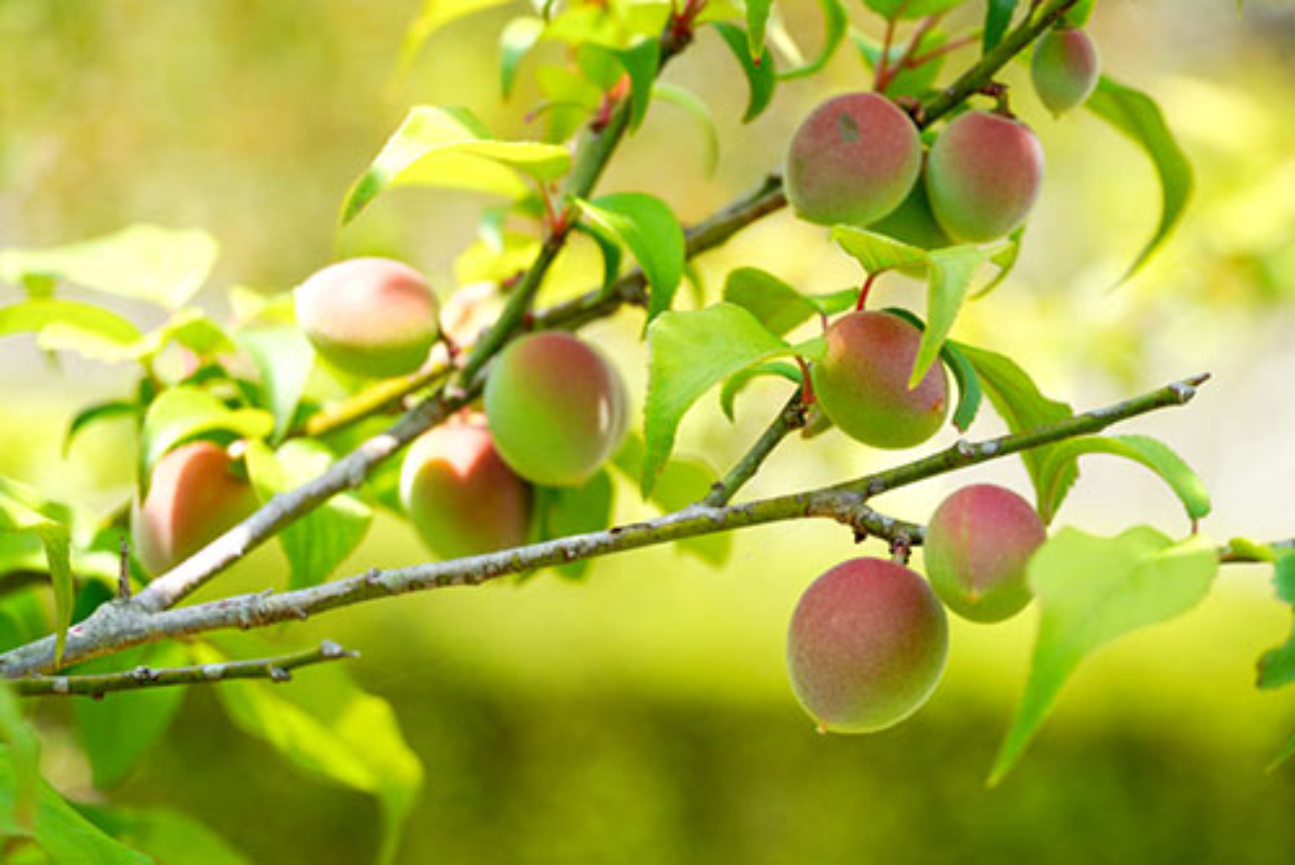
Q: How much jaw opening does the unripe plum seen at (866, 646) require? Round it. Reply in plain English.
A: I'd estimate 3 centimeters.
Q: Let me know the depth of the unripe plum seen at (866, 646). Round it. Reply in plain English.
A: The camera is 43 centimeters from the unripe plum seen at (866, 646).
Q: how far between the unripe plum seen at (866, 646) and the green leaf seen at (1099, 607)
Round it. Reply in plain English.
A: It comes to 8 centimeters.
